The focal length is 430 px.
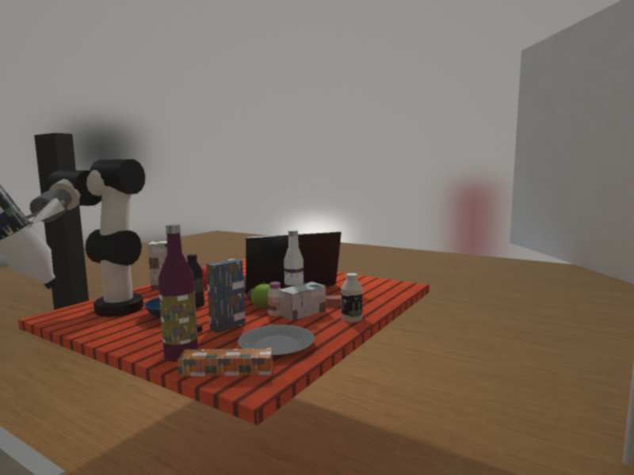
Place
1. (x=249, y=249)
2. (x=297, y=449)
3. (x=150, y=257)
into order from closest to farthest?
(x=249, y=249), (x=150, y=257), (x=297, y=449)

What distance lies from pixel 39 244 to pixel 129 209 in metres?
0.308

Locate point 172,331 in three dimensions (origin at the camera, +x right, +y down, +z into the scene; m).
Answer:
(-0.317, 0.206, 0.935)

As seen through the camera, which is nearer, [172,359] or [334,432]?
[172,359]

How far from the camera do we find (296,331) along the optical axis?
1083 mm

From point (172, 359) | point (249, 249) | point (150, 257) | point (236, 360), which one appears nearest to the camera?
point (236, 360)

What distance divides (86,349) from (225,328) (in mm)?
332

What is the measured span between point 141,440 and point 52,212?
1046 mm

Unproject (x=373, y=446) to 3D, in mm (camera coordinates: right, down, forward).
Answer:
(214, 788, 1613)

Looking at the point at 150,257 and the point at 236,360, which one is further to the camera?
the point at 150,257

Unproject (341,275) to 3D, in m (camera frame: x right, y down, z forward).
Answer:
(0.095, 0.152, 1.685)

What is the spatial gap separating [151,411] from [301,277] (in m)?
1.067

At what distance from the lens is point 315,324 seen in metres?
1.165

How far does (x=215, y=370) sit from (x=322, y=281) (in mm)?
699

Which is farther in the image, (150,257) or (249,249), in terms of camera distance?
(150,257)

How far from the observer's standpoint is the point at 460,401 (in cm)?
191.0

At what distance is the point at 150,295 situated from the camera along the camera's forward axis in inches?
56.96

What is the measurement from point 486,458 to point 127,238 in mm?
1437

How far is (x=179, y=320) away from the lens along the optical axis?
0.933 metres

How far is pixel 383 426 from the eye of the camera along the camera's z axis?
1735mm

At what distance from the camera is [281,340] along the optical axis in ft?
3.444

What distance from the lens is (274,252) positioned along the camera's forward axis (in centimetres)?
141.9

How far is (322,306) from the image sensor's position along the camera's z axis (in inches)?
49.55
